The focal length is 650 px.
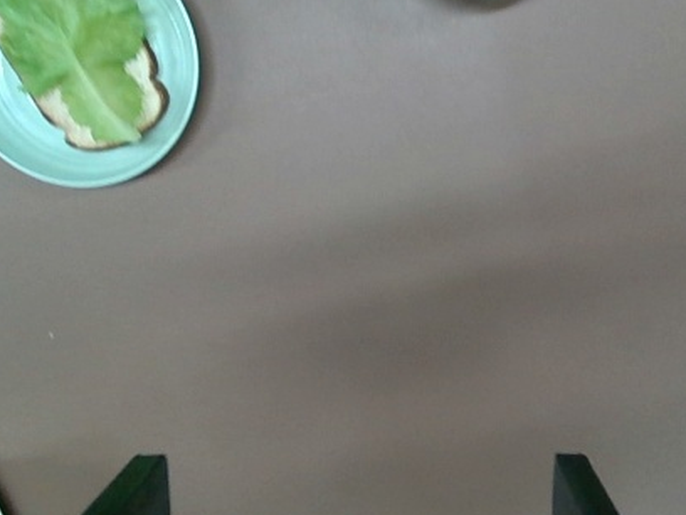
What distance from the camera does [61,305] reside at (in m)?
0.599

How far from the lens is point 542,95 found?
513 mm

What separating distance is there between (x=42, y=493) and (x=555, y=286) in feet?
1.680

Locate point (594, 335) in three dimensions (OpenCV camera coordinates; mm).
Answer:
(221, 69, 557)

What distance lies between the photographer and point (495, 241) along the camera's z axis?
1.789 feet

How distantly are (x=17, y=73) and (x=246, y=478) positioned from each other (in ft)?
1.311

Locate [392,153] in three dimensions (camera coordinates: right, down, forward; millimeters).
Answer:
(42, -86, 537)

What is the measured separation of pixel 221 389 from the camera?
60.3 centimetres

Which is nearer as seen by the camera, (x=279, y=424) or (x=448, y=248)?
(x=448, y=248)

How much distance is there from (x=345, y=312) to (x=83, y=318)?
23.3cm

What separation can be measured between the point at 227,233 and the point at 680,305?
0.396 m

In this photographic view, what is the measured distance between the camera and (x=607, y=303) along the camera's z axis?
0.549 metres

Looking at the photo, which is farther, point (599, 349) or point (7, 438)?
point (7, 438)

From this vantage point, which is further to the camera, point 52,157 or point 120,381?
point 120,381

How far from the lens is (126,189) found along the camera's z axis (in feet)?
1.862

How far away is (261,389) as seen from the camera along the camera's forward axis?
0.599 m

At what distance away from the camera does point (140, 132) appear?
0.526 metres

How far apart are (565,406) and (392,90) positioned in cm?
31.8

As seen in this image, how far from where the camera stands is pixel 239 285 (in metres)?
0.577

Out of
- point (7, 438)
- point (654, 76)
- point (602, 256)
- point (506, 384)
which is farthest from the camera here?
point (7, 438)

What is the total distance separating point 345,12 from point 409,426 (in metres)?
0.362

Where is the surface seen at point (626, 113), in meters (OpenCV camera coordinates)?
(0.232, -0.118, 0.509)

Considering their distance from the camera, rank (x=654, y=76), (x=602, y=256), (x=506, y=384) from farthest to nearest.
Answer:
(x=506, y=384)
(x=602, y=256)
(x=654, y=76)
